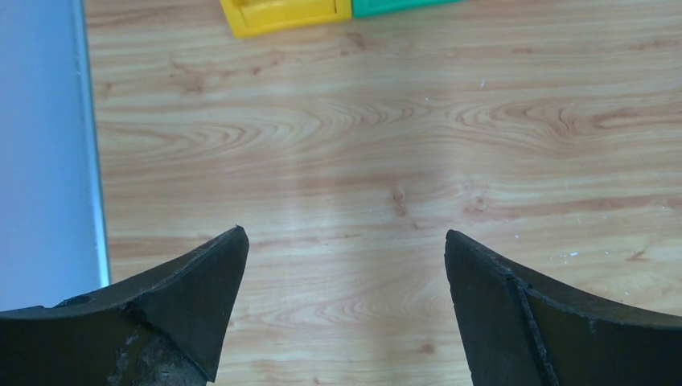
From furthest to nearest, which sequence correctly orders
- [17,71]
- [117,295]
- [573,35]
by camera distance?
[573,35], [17,71], [117,295]

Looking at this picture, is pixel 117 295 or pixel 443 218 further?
pixel 443 218

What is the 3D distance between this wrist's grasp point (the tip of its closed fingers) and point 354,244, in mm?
241

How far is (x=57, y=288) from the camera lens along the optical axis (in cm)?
36.0

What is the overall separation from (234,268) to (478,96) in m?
0.342

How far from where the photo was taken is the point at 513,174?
388 mm

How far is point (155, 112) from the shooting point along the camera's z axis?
1.230 ft

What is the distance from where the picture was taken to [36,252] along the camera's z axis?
1.117 feet

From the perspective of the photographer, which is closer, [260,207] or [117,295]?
[117,295]

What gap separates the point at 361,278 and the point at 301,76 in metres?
0.232

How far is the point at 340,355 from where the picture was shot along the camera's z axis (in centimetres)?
39.2

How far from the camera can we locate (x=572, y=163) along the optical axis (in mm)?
389

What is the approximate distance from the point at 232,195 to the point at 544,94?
365 millimetres

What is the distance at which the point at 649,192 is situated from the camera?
1.289ft

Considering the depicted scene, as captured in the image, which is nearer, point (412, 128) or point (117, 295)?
point (117, 295)

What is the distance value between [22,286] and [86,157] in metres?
0.140

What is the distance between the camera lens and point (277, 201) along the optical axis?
0.383 m

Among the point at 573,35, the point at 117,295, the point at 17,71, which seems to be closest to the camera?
the point at 117,295

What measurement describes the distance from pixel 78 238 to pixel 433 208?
0.396 m

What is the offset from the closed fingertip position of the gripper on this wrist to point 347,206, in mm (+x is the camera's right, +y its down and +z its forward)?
(1, -6, 235)

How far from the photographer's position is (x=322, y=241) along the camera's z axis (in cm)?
38.6

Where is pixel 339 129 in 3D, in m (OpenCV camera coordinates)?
(-0.008, -0.073, 0.381)

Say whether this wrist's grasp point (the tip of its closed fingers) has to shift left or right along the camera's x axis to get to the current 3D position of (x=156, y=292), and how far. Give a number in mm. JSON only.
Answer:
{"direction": "left", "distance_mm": 43}

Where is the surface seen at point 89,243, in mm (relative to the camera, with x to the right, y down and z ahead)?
(-286, 52, 382)

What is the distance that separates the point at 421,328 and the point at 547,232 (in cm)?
18.0

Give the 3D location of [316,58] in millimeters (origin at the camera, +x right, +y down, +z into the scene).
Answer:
(-34, -150, 377)

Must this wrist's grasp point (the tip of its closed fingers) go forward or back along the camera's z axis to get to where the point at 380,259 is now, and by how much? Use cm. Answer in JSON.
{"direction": "forward", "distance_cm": 23.9}
